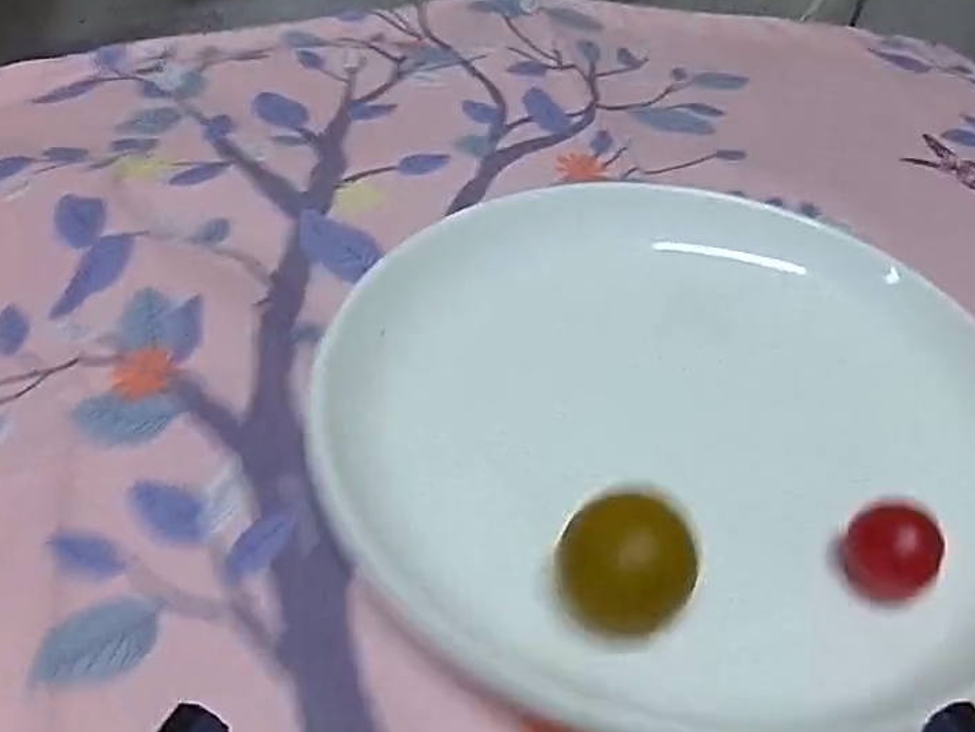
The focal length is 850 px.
### If this photo were mirrored horizontally, which would appear on the left, the small red fruit located at <891, 549> or the yellow-green fruit located at <627, 563>?
the small red fruit

### If a robot asked for the item further left, in the camera's view, chose wrongly, which did it take, the small red fruit located at <891, 549> or the yellow-green fruit located at <627, 563>?
the small red fruit

### To push the white plate located at <724, 347> off the farther of the photo's left and right edges, which side of it do I poke, left or right?
right

